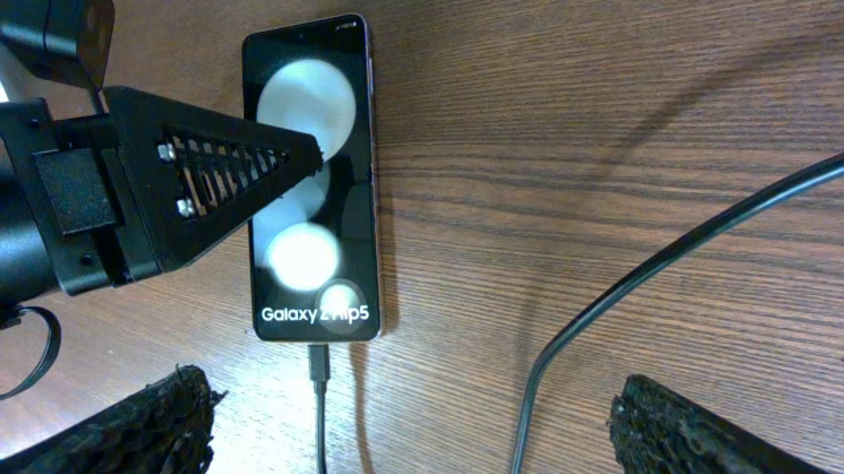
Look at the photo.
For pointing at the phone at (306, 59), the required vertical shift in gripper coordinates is up.
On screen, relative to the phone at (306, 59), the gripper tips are lower.
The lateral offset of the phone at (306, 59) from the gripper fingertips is 2.3 inches left.
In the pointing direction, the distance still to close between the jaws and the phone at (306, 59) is 6.6 inches.
